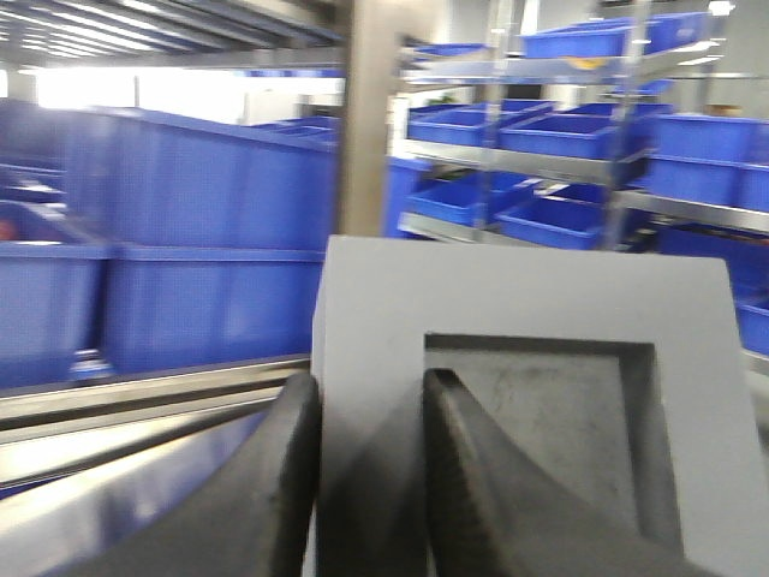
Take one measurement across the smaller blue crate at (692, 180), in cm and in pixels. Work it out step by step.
True span ≈ 15.7 cm
Endpoints: (691, 201), (695, 160)
Span in the image = √((695 - 691)² + (201 - 160)²) = 41 px
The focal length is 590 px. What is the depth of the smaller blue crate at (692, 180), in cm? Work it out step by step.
Depth = focal length · true span / span in the image = 590 · 15.7 / 41 = 225.9 cm
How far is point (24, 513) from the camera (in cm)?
53.6
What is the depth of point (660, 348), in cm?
13.4
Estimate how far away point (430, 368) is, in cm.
13.0
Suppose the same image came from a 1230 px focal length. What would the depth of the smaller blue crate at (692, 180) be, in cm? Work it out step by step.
Depth = focal length · true span / span in the image = 1230 · 15.7 / 41 = 471.0 cm
